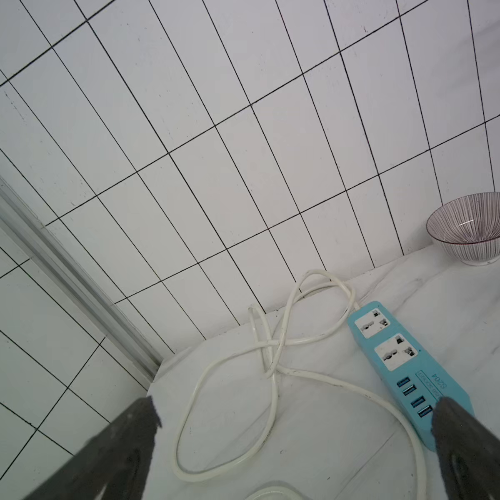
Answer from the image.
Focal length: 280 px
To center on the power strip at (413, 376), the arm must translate right.
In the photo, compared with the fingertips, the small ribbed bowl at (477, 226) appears higher.
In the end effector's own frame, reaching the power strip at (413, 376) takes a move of 114mm to the right, 121mm down and 117mm forward.
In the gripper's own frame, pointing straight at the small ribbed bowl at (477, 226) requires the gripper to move down.
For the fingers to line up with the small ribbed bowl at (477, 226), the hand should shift 261mm to the right.
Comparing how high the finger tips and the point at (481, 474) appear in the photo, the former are higher.
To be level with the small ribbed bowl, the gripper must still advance 296mm.
